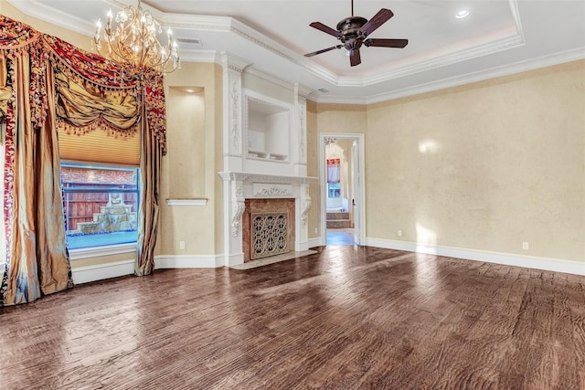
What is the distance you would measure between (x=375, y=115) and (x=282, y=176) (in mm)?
2690

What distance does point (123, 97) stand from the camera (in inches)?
159

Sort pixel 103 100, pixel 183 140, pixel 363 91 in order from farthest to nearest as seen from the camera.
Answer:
pixel 363 91
pixel 183 140
pixel 103 100

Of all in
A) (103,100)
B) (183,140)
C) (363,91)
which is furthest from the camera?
(363,91)

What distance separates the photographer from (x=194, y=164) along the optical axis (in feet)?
15.5

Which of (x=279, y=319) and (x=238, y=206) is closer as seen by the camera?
(x=279, y=319)

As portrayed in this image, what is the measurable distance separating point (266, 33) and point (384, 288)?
385 centimetres

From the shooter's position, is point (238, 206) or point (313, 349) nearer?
point (313, 349)

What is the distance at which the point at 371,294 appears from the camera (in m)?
3.42

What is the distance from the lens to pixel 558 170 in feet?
14.8

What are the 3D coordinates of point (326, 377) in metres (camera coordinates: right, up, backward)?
(0.21, -1.14, -1.89)

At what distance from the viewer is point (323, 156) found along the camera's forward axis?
6555mm

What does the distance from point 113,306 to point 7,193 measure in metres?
1.64

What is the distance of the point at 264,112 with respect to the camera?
228 inches

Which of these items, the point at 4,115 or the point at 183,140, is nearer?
the point at 4,115

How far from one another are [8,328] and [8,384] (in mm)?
1023

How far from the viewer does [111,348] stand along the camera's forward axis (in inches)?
88.2

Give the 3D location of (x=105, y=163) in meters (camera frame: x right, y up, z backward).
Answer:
(-2.46, 0.42, -3.98)

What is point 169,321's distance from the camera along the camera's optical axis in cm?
270

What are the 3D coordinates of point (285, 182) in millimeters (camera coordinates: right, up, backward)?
(-125, 232, -5496)

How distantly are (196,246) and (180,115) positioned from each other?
204 centimetres

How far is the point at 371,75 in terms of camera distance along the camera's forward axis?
19.0 feet

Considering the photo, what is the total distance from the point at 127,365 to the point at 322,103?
5800 millimetres
